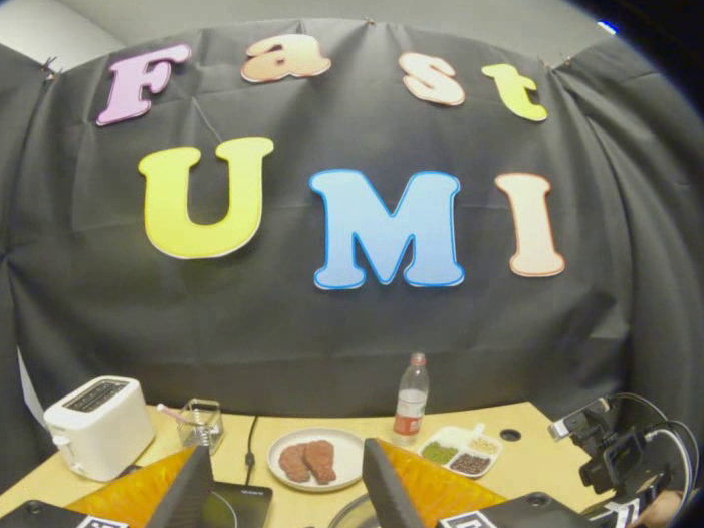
How far is the spot at pixel 389,287 beyond the white toaster @ 97,426 as seen from the camera (inches)? Round it.
16 inches
Camera distance of the spot at pixel 261,105 (inches)? Round it.
28 inches
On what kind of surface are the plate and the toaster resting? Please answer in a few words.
A light wooden table
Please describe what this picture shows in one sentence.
Two gripper fingers extend towards a light wooden table holding a white toaster, a plate of brown meat-like pieces, a bottle and a divided dish, in front of a black curtain decorated with colourful letters reading "Fast UMI".
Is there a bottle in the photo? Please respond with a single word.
Yes
